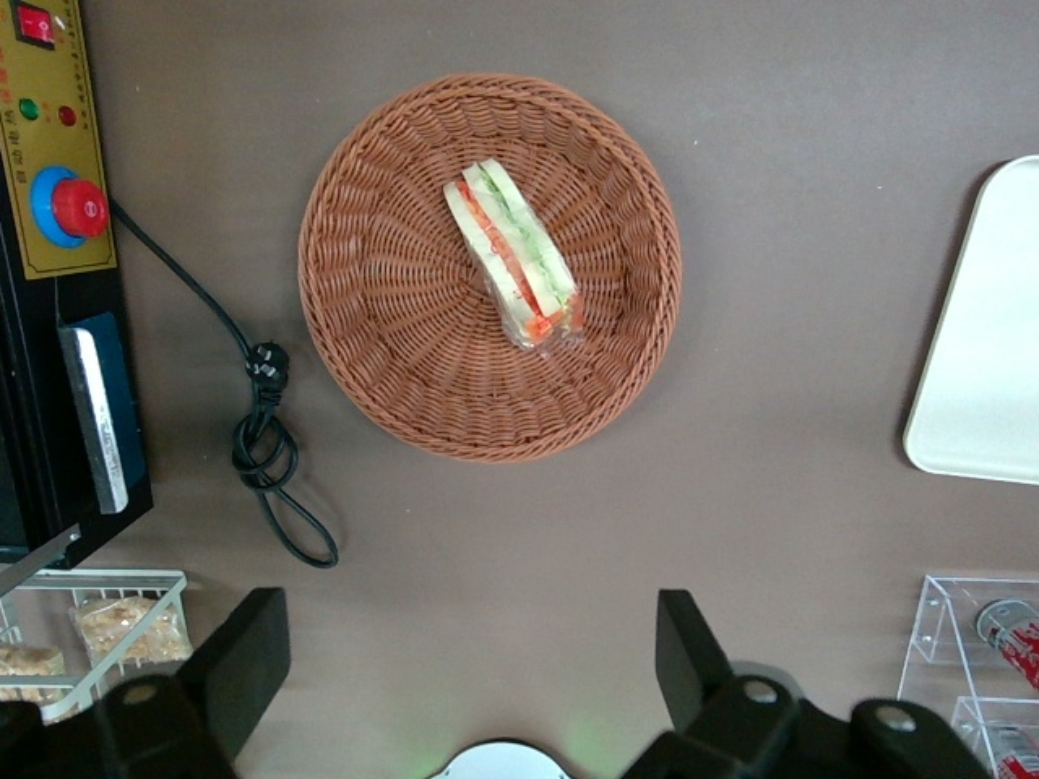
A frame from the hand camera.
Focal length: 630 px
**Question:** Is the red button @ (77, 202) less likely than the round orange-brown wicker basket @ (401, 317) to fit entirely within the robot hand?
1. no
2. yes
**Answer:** 1

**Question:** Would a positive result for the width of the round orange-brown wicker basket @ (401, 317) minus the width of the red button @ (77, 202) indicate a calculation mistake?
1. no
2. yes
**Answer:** 1

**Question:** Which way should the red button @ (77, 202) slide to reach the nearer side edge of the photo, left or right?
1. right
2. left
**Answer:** 2

